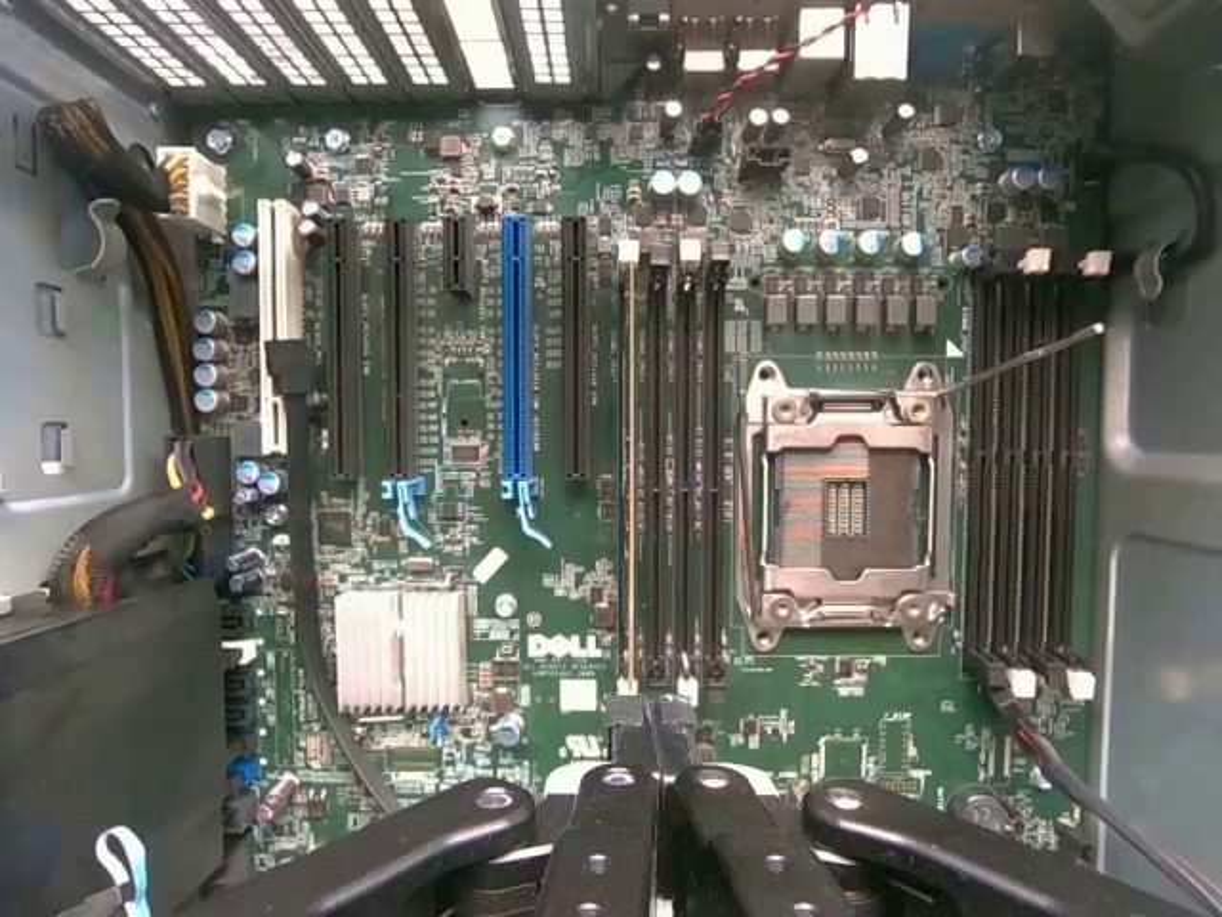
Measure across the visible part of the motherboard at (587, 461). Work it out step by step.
Actual size ≈ 30.4 cm
Edges: (235, 470), (1094, 449)
Apparent size = √((1094 - 235)² + (470 - 449)²) = 859 px
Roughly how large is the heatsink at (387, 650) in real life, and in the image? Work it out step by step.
Actual size ≈ 4.4 cm
Edges: (337, 652), (465, 649)
Apparent size = √((465 - 337)² + (652 - 649)²) = 128 px
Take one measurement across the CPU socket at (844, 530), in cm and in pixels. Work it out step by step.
Actual size ≈ 8.3 cm
Edges: (844, 390), (844, 627)
Apparent size = 627 - 390 = 237 px
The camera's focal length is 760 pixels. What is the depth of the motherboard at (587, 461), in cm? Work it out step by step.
Depth = focal length × actual size / apparent size = 760 × 30.4 / 859 = 26.9 cm
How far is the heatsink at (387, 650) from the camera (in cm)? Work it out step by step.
Depth = focal length × actual size / apparent size = 760 × 4.4 / 128 = 26.1 cm
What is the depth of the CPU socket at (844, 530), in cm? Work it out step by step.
Depth = focal length × actual size / apparent size = 760 × 8.3 / 237 = 26.6 cm
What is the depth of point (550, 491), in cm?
26.9
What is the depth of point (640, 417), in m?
0.265
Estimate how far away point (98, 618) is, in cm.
19.2
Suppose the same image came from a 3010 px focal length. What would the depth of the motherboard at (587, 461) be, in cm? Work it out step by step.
Depth = focal length × actual size / apparent size = 3010 × 30.4 / 859 = 106.5 cm
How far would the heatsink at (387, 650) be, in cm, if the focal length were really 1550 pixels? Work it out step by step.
Depth = focal length × actual size / apparent size = 1550 × 4.4 / 128 = 53.3 cm
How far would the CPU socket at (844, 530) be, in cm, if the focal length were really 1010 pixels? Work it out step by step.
Depth = focal length × actual size / apparent size = 1010 × 8.3 / 237 = 35.4 cm
